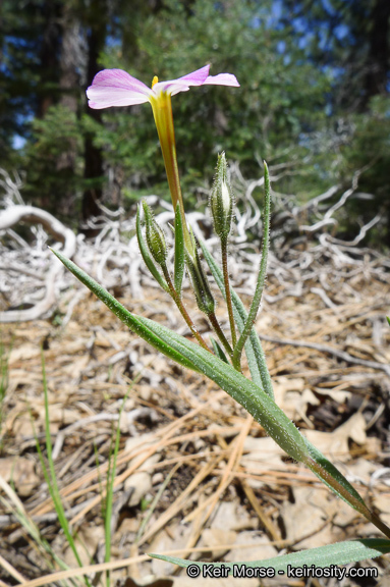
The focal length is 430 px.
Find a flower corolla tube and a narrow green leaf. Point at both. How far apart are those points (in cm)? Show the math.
Flower corolla tube: at (160, 104), depth ≈ 6.4 cm
Narrow green leaf: at (233, 388), depth ≈ 5.6 cm
Gap across the image ≈ 4.2 cm
Depth gap = 6.4 - 5.6 = 0.8 cm
Total distance = √(gap across the image² + depth gap²) = √(4.2² + 0.8²) = 4.3 cm
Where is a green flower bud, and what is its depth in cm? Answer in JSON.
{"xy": [222, 200], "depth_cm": 6.5}
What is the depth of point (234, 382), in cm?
5.6
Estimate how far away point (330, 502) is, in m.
0.10
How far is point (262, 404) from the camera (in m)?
0.06
